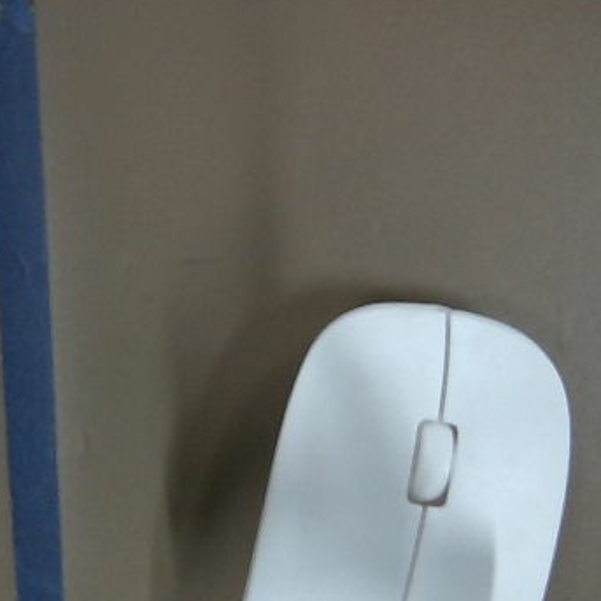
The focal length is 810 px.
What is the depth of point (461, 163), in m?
0.16
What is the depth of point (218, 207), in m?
0.16
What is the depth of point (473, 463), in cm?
15.4
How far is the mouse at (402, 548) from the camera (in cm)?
16.1
